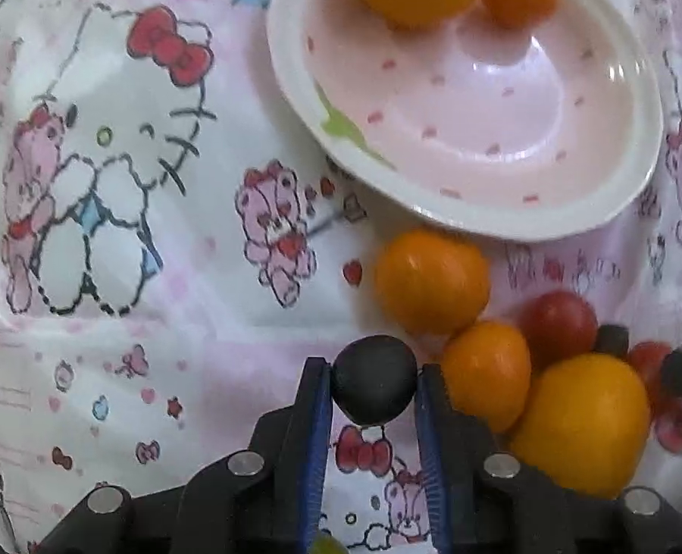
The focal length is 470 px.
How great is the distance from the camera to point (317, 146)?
7.11 inches

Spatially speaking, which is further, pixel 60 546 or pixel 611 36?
pixel 611 36

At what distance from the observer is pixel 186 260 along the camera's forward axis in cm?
16.6

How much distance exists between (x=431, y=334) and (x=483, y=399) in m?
0.03

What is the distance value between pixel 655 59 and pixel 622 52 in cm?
3.4

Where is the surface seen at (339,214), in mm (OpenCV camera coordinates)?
(-1, -24, 180)

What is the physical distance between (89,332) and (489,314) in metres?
0.16

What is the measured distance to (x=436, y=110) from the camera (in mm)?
204

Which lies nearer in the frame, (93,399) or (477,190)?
(93,399)

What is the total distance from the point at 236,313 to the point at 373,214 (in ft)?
0.22

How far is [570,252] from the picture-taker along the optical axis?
0.643ft

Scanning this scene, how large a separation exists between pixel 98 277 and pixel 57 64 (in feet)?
0.34

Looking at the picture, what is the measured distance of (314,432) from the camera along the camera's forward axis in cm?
8.9

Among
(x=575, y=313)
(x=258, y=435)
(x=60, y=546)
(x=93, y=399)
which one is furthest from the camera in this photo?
(x=575, y=313)

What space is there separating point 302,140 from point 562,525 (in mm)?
159

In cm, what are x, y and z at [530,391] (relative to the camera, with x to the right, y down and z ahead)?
(6.9, 4.3, 15.8)

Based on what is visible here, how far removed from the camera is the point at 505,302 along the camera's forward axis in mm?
187

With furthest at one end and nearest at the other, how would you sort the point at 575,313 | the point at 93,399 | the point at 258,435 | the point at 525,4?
the point at 525,4 → the point at 575,313 → the point at 93,399 → the point at 258,435

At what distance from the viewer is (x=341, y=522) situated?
6.25 inches

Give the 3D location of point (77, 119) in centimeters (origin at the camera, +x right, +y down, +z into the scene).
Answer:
(-10.9, -6.3, 16.2)

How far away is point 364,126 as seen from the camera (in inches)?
7.53

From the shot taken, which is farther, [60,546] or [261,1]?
[261,1]

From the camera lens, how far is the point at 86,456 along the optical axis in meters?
0.14
